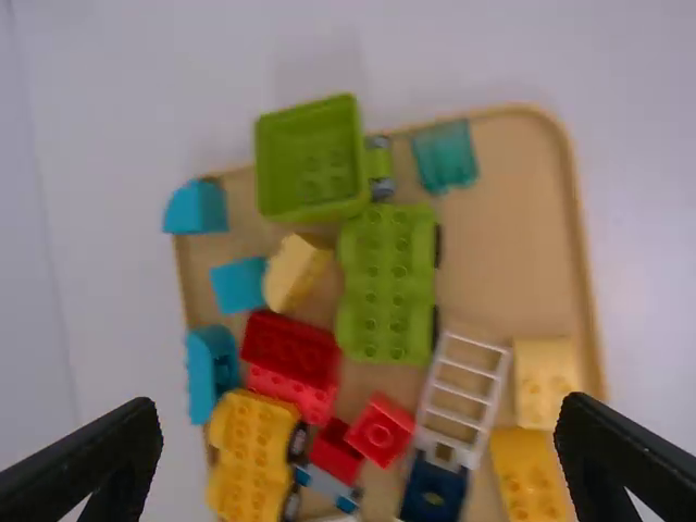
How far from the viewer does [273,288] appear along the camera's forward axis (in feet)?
0.87

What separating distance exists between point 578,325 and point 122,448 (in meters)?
0.24

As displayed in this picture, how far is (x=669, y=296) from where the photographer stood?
235mm

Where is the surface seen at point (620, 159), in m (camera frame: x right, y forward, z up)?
(0.149, 0.238, 0.060)

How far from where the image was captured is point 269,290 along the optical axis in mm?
265

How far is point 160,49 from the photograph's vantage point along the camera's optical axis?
0.32 metres

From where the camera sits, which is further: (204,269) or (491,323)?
(204,269)

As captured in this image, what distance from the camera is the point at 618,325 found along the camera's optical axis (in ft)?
0.80

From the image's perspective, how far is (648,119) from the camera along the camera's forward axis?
0.765 feet

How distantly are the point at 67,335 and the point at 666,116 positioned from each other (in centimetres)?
46.3

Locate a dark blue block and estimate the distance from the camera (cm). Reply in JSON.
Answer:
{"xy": [434, 493], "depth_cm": 22.6}

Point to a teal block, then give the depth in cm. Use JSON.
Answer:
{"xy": [446, 156], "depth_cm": 24.6}

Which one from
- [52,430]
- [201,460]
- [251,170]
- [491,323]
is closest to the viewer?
[491,323]

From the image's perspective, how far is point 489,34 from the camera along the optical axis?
0.25 m

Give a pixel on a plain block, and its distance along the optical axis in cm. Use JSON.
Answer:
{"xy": [546, 381], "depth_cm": 23.2}

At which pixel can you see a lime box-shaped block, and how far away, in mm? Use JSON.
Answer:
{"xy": [310, 158], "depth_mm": 258}

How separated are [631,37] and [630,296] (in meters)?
0.14

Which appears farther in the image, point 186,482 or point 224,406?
point 186,482

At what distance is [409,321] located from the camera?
247 millimetres

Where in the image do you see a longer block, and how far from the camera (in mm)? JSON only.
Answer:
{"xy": [530, 473], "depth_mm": 239}

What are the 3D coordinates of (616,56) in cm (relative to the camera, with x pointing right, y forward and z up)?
(14.5, 23.6, 11.7)

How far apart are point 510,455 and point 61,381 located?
0.37 metres

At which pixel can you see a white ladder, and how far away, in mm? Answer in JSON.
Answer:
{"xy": [462, 381], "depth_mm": 259}
